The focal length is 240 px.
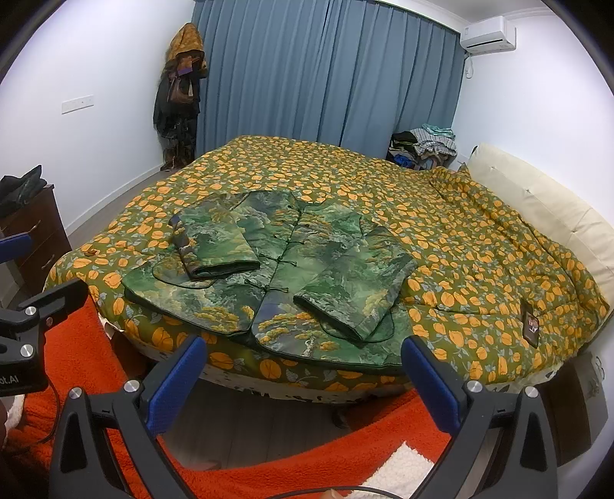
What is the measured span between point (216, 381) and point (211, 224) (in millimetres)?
385

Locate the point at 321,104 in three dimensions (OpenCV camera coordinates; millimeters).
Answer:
(210, -1753, 2118)

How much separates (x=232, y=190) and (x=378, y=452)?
889mm

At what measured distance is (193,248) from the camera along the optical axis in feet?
1.495

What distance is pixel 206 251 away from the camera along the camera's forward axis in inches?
17.92

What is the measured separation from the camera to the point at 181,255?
1.469 ft

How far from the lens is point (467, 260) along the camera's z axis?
72.7 cm

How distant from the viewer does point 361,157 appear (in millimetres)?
1718

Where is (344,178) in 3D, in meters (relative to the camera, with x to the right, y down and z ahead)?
(0.220, -0.455, 1.155)

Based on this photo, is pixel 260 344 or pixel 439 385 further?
pixel 260 344

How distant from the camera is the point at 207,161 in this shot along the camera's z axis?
3.490 feet

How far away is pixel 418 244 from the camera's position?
758 millimetres

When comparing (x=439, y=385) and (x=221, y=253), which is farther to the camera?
(x=221, y=253)

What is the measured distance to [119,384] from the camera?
23.6 cm

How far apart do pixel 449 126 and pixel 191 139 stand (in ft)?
10.077

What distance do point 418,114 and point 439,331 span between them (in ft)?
9.051

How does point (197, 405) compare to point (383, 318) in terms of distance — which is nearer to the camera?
point (383, 318)
